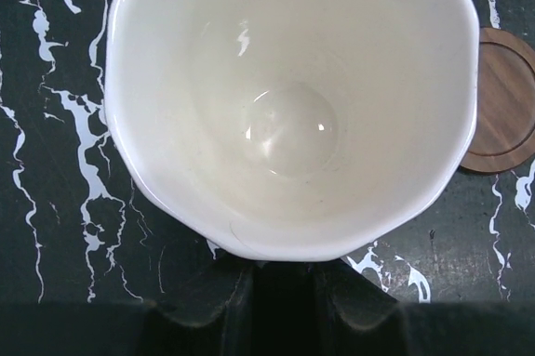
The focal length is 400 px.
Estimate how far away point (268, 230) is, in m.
0.096
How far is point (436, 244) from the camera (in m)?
0.244
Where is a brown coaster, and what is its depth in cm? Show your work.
Position in the image: (514, 80)
Opposite edges: (502, 170), (521, 40)
Size in pixels = √((521 - 502)² + (170 - 40)²) = 131 px
True size ≈ 8.1 cm
Depth = focal length × true size / size in pixels = 400 × 8.1 / 131 = 24.7 cm
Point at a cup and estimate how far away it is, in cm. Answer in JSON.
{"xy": [292, 61], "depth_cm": 11.6}
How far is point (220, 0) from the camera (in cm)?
9.9
